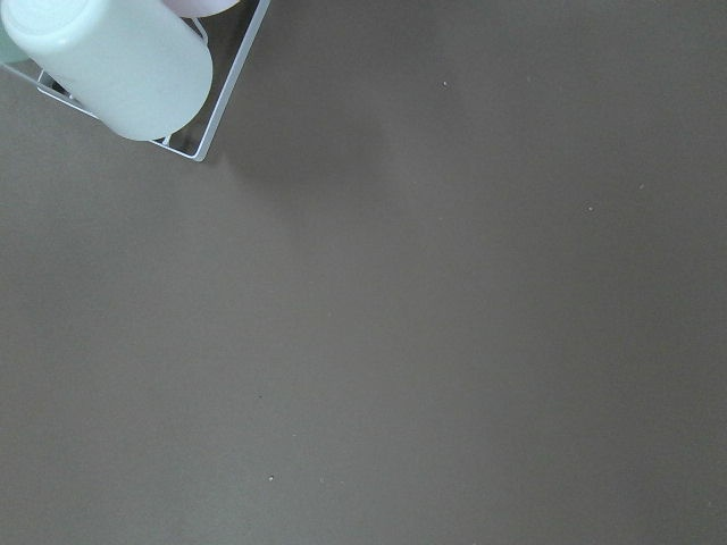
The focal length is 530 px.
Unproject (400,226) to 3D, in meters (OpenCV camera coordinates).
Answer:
(0.027, -0.036, 0.386)

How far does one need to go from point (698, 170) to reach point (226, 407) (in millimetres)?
382

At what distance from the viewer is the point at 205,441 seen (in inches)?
15.65

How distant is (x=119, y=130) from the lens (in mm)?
300

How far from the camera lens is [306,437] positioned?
394 millimetres

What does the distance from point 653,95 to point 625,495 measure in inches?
11.37

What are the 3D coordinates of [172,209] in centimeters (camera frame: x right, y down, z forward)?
(-14.3, -4.9, 39.4)

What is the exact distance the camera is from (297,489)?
395 millimetres

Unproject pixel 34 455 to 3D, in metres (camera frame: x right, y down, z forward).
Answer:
(-0.253, 0.139, 0.405)

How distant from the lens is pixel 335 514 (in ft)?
1.294

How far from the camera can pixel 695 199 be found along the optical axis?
0.375m

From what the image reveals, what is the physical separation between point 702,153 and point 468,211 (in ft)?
0.557

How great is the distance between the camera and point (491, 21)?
1.242 feet

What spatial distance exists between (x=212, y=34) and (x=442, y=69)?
169mm

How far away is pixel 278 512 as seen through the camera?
0.396 metres

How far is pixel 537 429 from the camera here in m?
0.385

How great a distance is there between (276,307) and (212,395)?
0.083 metres

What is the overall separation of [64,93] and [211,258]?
0.537 ft
